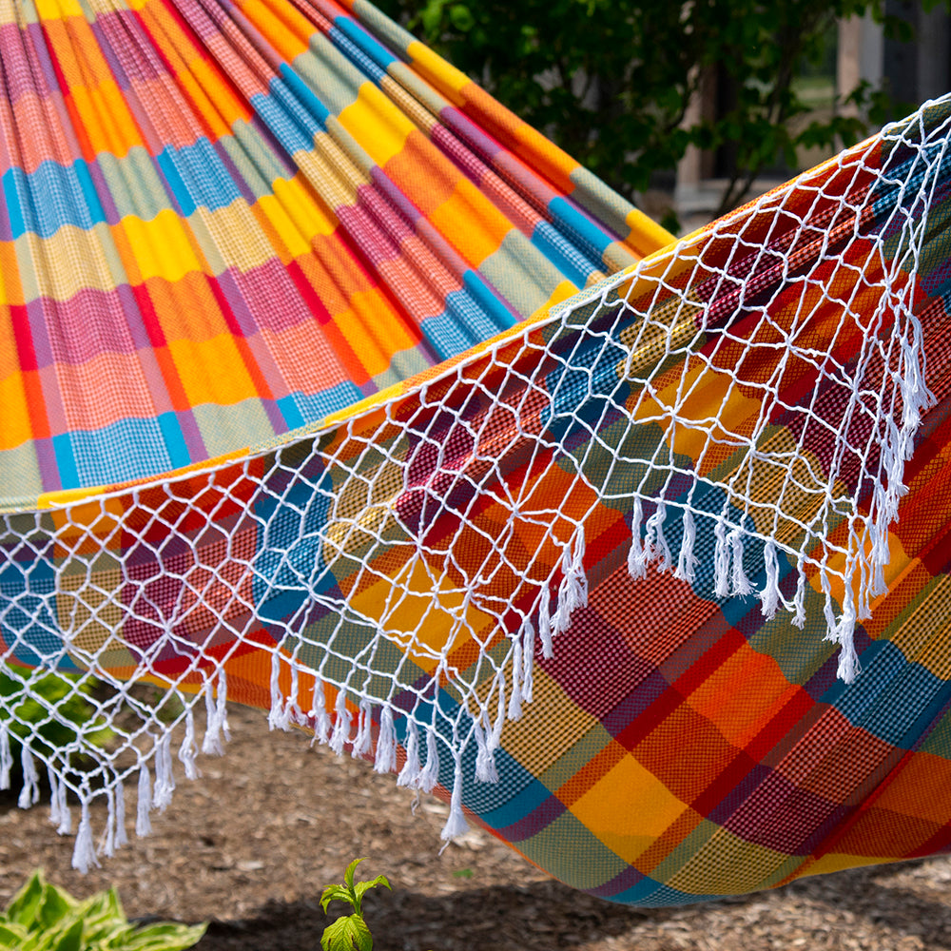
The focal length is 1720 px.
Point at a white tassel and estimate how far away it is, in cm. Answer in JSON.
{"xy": [572, 583], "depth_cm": 147.8}
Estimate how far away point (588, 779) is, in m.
1.58
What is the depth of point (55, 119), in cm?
190.7
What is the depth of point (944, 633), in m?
1.61
